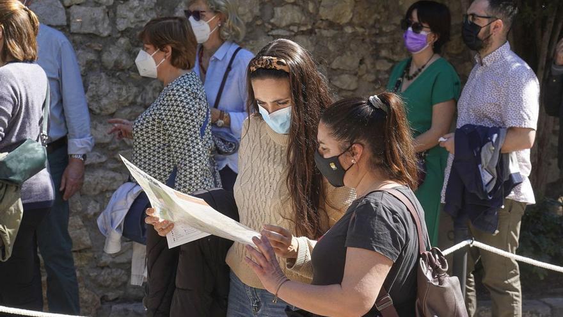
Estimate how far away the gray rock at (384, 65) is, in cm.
516.0
